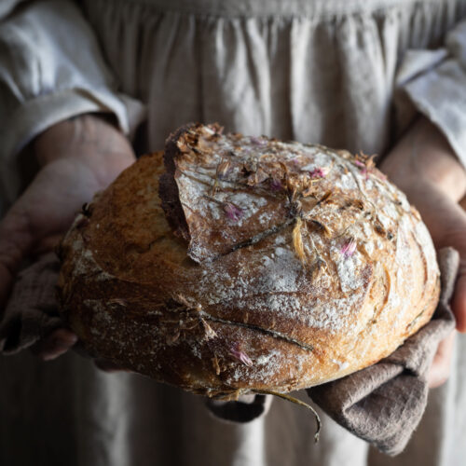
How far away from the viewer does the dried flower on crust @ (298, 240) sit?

~47.9 centimetres.

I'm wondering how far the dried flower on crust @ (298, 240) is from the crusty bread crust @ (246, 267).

~3.5 centimetres.

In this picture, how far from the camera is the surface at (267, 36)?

~65.4 centimetres.

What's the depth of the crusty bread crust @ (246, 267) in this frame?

~47.7 centimetres.

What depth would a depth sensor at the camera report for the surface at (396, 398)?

~52.5 centimetres.

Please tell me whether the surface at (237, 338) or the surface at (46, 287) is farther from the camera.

The surface at (46, 287).

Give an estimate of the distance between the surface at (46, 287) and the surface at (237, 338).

~16.7 centimetres.

